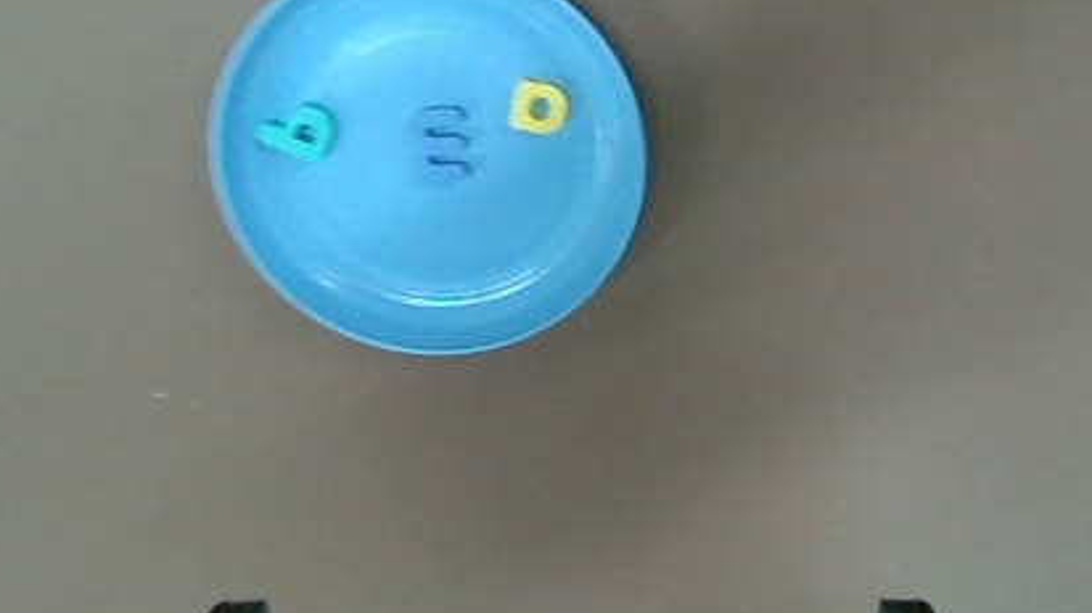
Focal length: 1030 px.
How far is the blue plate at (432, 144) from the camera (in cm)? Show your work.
Physical size ≈ 19.9 cm
Opposite edges: (210, 151), (643, 151)
Size in the image = 643 - 210 = 433 px
Distance = focal length · physical size / size in the image = 1030 · 19.9 / 433 = 47.3 cm
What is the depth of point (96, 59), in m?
0.47
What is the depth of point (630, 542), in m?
0.59
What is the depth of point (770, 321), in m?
0.55
